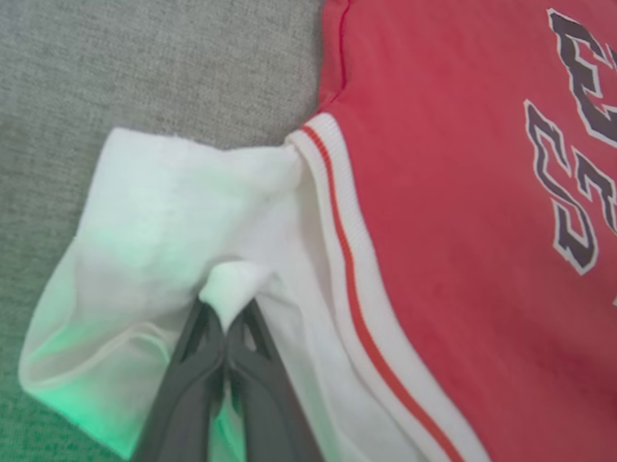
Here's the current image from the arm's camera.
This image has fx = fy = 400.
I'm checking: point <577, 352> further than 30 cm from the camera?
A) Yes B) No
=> B
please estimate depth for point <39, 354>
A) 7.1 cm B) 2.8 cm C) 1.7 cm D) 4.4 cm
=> A
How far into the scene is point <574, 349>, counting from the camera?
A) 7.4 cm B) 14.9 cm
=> B
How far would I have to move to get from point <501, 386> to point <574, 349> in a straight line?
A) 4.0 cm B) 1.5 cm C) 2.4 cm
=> A
